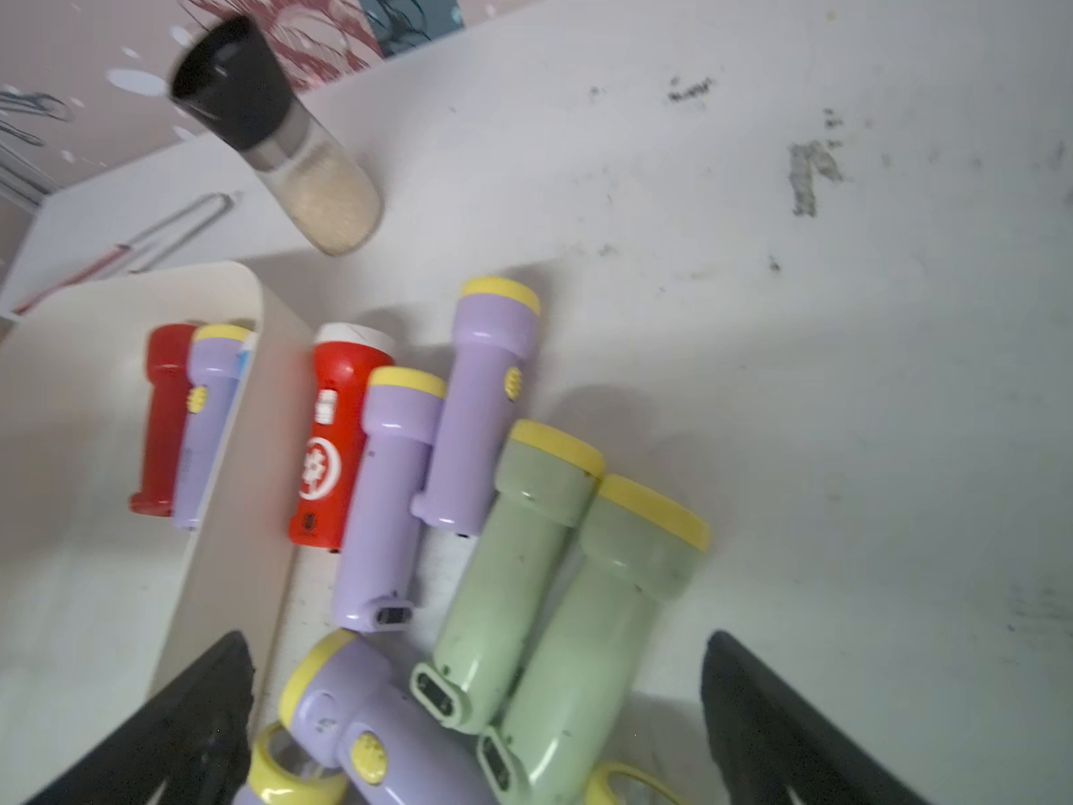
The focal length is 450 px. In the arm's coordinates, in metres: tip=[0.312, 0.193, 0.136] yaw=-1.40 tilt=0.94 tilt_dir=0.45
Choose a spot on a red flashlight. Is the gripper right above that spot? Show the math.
Red flashlight: at (353, 347)
Spot straight below the gripper: (561, 638)
Gap right in the image ~ -0.105 m
Gap up in the image ~ 0.134 m
Image right, in the arm's axes = (cos(yaw), sin(yaw)) = (cos(-1.40), sin(-1.40)) = (0.170, -0.985)
Image up, in the arm's axes = (-sin(yaw), cos(yaw)) = (0.985, 0.170)
Move = gap right * image right + gap up * image up = -0.105 * (0.170, -0.985) + 0.134 * (0.985, 0.170) = (0.114, 0.126) m
Target = tip + move = (0.312, 0.193) + (0.114, 0.126) = (0.426, 0.319) m
Distance to move = sqrt(0.114**2 + 0.126**2) = 0.170 m
Lined up (within 0.02 m)? 0.170 >= 0.02, so no
